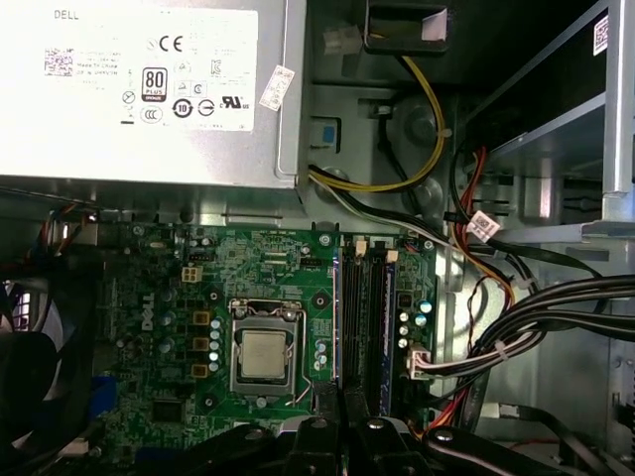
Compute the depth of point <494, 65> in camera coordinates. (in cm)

22.8 centimeters

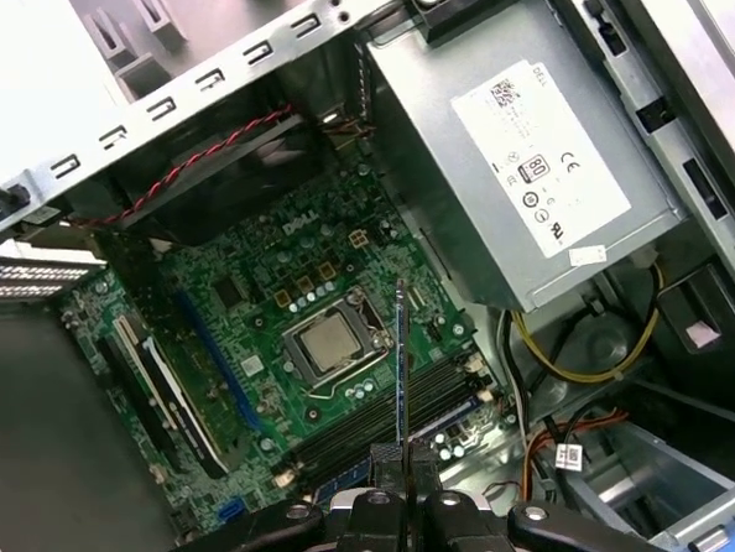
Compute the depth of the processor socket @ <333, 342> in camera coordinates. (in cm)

34.2 centimeters

